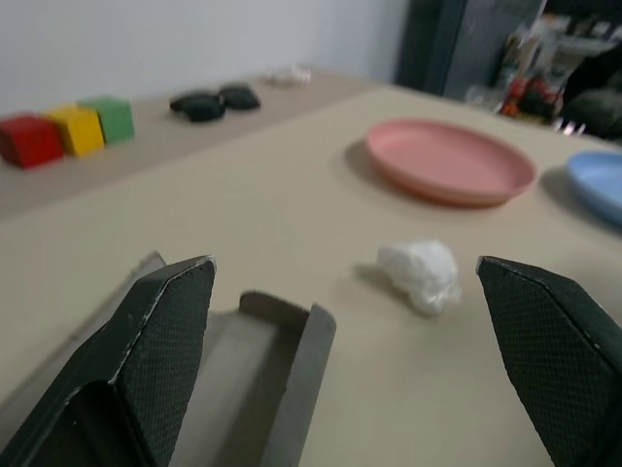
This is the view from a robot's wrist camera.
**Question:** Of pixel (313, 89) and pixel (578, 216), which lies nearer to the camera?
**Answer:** pixel (578, 216)

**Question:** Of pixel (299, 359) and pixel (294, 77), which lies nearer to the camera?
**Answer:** pixel (299, 359)

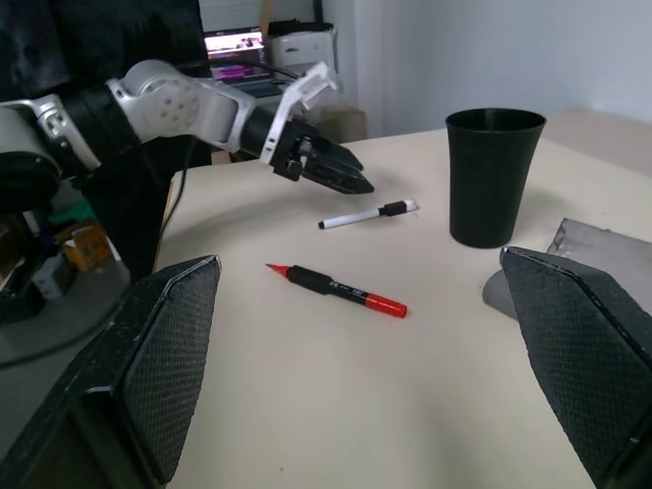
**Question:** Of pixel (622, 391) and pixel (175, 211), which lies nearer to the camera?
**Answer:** pixel (622, 391)

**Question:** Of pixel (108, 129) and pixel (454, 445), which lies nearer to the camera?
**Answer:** pixel (454, 445)

